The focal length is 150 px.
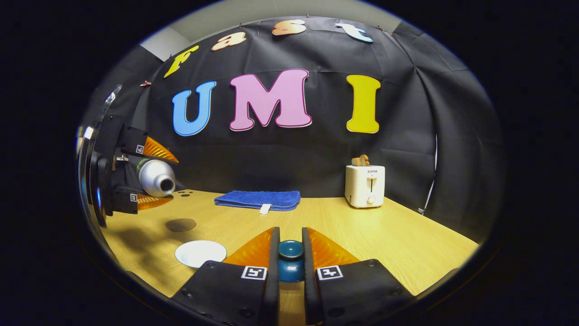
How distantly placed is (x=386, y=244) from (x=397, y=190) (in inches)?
18.25

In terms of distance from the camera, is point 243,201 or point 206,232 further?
point 243,201

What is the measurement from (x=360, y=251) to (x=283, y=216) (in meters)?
0.297

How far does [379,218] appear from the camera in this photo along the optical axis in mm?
360

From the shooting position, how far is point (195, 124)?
652 millimetres

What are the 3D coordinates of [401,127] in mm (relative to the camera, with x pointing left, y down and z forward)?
(-521, -213, 511)

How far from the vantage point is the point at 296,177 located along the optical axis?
683 millimetres

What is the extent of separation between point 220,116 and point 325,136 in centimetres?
52.9

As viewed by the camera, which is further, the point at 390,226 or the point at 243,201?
the point at 243,201

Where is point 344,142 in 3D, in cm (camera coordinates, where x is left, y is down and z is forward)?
(-24.5, -12.2, 60.8)

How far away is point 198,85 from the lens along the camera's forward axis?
599 millimetres

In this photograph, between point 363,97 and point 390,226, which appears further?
point 363,97

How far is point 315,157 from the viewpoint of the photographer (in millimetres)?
647

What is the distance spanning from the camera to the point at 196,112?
637 mm

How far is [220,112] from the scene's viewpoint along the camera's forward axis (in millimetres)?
634

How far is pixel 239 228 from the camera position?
0.354 metres

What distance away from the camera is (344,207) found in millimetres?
520

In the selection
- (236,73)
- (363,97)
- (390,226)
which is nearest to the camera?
(390,226)

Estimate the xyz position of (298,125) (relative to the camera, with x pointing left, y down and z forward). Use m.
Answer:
(-0.037, -0.206, 0.613)

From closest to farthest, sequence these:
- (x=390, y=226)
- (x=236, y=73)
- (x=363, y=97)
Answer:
1. (x=390, y=226)
2. (x=363, y=97)
3. (x=236, y=73)

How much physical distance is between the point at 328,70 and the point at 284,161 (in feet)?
1.777

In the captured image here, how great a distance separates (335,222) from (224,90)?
0.823 metres

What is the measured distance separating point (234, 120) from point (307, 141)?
14.49 inches
